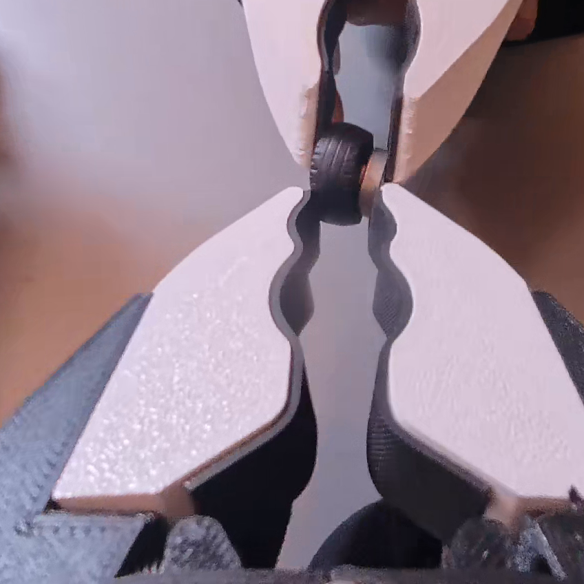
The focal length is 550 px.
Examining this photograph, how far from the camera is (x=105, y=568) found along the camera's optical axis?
2.44 inches

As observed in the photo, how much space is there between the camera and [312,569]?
0.516 feet

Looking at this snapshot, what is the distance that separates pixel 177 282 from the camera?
0.099m

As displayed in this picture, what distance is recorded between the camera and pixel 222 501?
7.1cm

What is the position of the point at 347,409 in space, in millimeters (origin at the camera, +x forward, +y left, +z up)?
(174, -19, -35)

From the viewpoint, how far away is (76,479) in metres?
0.070

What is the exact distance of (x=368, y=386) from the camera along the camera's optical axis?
0.177 m

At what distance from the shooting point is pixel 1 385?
169mm

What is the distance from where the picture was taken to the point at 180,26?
0.225m

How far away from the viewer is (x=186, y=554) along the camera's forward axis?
0.203 feet
